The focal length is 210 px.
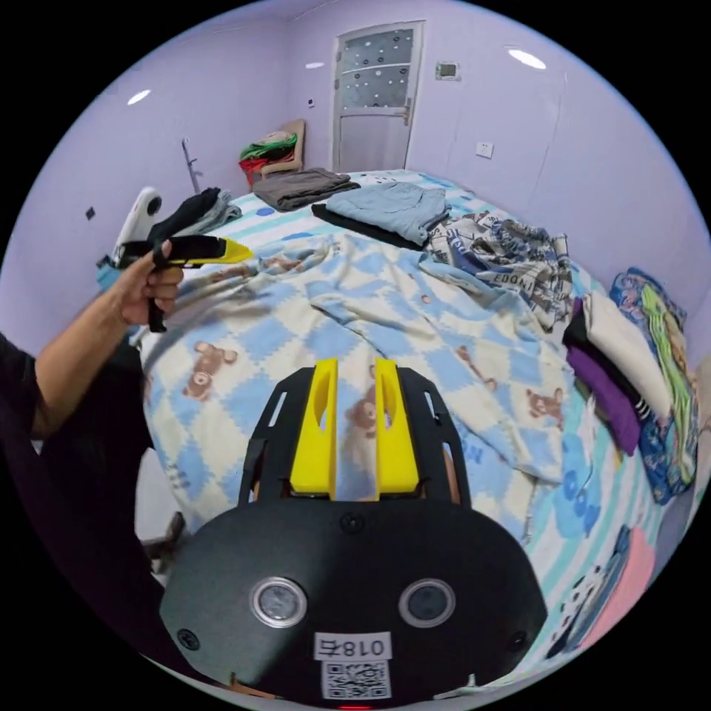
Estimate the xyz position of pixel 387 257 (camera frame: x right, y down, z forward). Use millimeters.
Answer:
(70, -221, 400)

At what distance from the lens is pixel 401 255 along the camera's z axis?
1.311 ft

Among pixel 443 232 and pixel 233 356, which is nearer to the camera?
pixel 233 356

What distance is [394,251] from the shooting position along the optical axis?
0.41 metres

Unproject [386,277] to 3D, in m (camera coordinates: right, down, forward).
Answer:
(0.060, -0.160, 0.367)

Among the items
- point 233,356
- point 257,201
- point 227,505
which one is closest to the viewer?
point 227,505

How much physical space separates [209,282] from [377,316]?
1.035ft

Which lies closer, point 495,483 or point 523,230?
point 495,483

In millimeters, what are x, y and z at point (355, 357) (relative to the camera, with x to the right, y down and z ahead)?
(2, -9, 271)

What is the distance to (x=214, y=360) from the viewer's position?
9.70 inches

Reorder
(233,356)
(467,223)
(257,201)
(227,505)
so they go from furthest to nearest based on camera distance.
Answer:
(257,201) → (467,223) → (233,356) → (227,505)

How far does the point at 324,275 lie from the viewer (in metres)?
0.36

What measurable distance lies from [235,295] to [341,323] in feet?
0.63

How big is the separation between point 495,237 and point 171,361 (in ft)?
2.02

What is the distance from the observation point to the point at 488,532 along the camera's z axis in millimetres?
38

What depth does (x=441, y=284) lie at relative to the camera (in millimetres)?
376

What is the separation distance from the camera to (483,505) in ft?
0.59

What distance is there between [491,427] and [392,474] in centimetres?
24.0

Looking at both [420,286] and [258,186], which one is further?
[258,186]

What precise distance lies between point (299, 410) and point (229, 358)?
0.725 feet

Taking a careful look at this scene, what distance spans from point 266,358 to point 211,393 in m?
0.09

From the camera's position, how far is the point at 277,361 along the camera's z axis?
258mm

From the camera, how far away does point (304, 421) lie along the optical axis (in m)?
0.08
